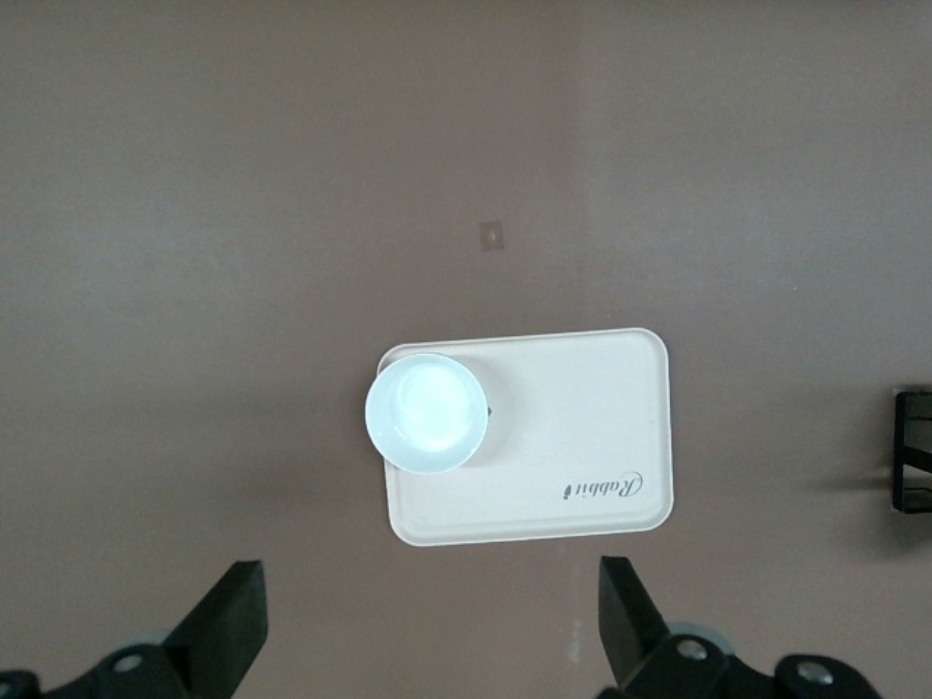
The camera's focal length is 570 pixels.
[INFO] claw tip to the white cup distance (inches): 16.7
